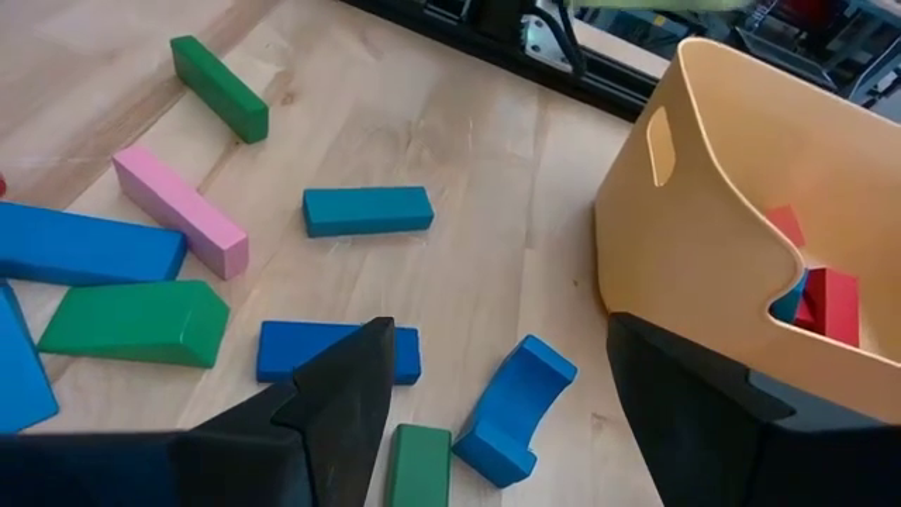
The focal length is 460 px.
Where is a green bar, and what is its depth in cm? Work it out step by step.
Location: (202, 71)
Edge pixels: (172, 40), (267, 135)
Apparent span = sqrt((267 - 172)**2 + (135 - 40)**2) = 134 px
Physical span ~ 7.9 cm
Distance = focal length * physical span / apparent span = 460 * 7.9 / 134 = 27.1 cm
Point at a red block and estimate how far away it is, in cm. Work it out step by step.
Location: (831, 290)
Edge pixels: (810, 307), (858, 307)
Apparent span = 858 - 810 = 48 px
Physical span ~ 3.2 cm
Distance = focal length * physical span / apparent span = 460 * 3.2 / 48 = 30.7 cm
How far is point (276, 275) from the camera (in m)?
0.229
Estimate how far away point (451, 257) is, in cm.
27.3
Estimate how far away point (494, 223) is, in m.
0.302
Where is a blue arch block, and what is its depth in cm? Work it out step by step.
Location: (532, 375)
Edge pixels: (483, 475), (552, 349)
Apparent span = sqrt((552 - 483)**2 + (475 - 349)**2) = 144 px
Physical span ~ 6.5 cm
Distance = focal length * physical span / apparent span = 460 * 6.5 / 144 = 20.8 cm
